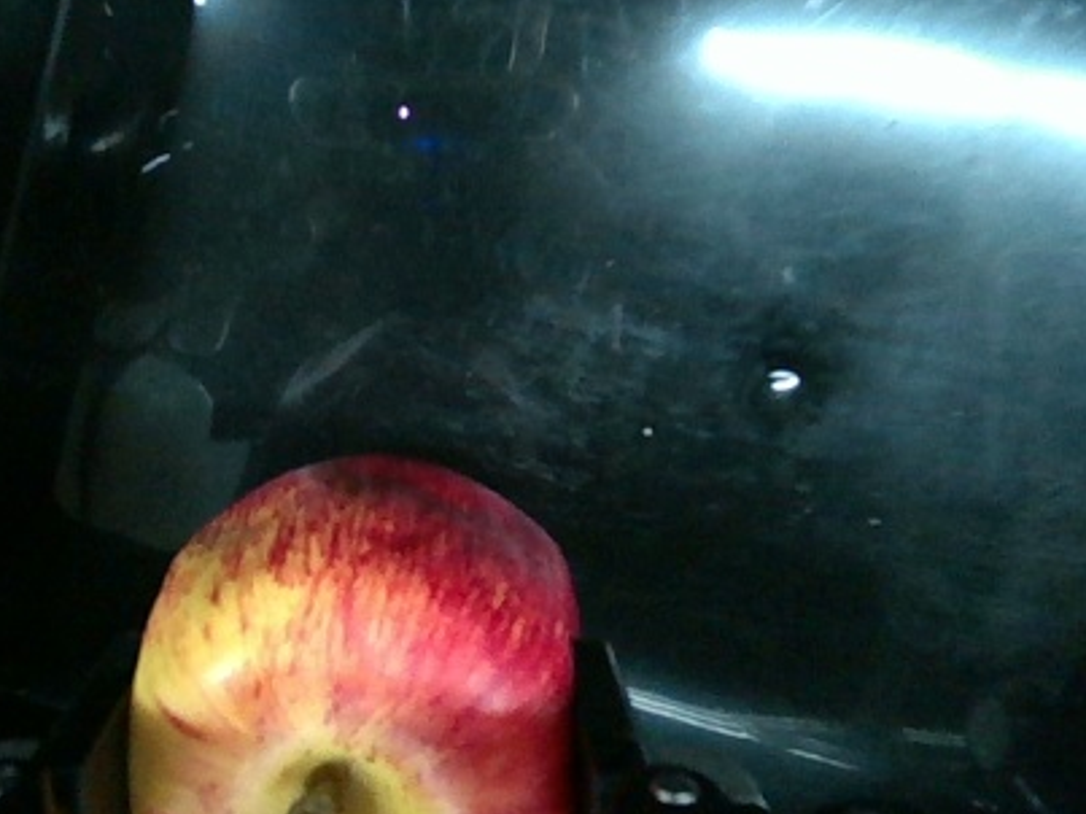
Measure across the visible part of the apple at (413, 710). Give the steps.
Actual span ≈ 5.7 cm
Edge pixels: (130, 710), (569, 710)
Apparent span = 569 - 130 = 439 px
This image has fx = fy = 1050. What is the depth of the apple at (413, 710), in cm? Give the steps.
Depth = focal length * actual span / apparent span = 1050 * 5.7 / 439 = 13.6 cm
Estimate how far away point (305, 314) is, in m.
0.196
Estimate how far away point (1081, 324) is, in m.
0.194
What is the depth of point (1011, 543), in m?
0.202
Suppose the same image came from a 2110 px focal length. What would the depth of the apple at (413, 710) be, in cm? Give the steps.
Depth = focal length * actual span / apparent span = 2110 * 5.7 / 439 = 27.4 cm
